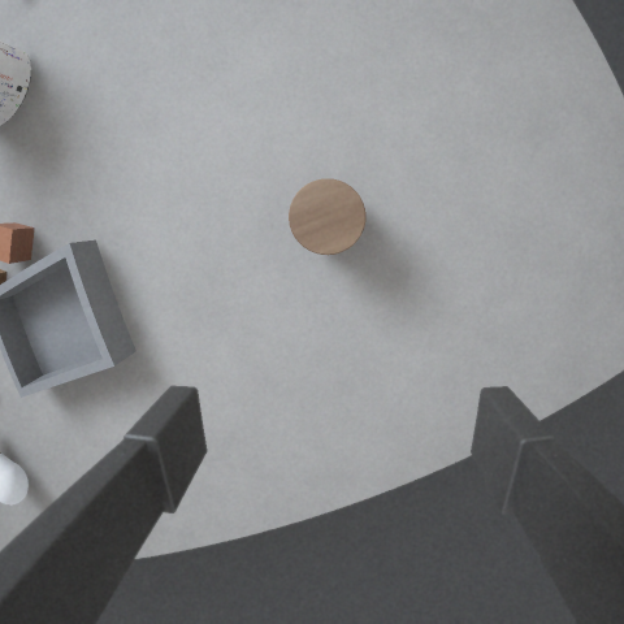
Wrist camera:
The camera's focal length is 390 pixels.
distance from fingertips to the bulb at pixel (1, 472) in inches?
15.3 in.
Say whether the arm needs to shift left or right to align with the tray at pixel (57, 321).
Left.
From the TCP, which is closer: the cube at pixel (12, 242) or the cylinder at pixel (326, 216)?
The cylinder.
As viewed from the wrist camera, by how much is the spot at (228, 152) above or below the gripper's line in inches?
Up 4.3 in.
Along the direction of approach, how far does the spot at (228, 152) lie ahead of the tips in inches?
5.9 in.
